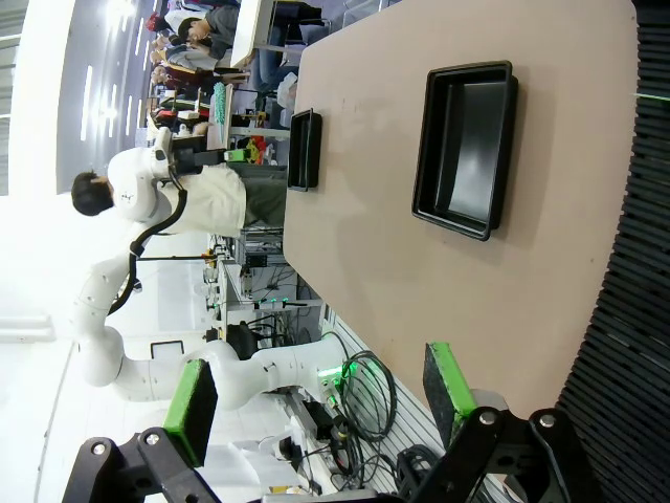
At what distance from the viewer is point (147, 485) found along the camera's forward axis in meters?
0.09

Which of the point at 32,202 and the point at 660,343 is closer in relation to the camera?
the point at 660,343

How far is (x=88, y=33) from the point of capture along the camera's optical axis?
123.56 inches

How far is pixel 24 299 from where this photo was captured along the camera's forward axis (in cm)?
308.7

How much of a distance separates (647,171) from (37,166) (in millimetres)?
4226

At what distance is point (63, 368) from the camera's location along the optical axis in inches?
121.16

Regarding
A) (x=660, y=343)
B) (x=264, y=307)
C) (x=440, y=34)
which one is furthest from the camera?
(x=264, y=307)

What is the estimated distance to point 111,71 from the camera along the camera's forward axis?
4448mm

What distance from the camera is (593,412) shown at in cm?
25.4

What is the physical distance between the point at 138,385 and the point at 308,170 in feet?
2.11

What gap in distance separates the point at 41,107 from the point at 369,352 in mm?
3831

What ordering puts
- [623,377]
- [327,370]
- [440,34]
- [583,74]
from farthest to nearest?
1. [327,370]
2. [440,34]
3. [583,74]
4. [623,377]

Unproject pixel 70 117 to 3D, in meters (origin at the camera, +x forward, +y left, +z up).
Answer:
(3.228, 2.887, 1.552)

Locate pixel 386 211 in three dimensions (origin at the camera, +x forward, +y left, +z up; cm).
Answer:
(59.3, -8.0, 7.8)

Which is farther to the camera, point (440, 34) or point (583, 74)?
point (440, 34)

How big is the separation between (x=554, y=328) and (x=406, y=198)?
0.29m

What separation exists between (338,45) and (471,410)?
809 mm

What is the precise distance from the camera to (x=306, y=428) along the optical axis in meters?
1.18

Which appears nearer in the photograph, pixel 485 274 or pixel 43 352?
pixel 485 274

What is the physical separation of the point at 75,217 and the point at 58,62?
1600mm

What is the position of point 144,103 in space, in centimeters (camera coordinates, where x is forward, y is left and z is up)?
(583.6, 342.1, 281.7)

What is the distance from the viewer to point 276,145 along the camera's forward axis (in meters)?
3.77

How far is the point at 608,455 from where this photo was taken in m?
0.23
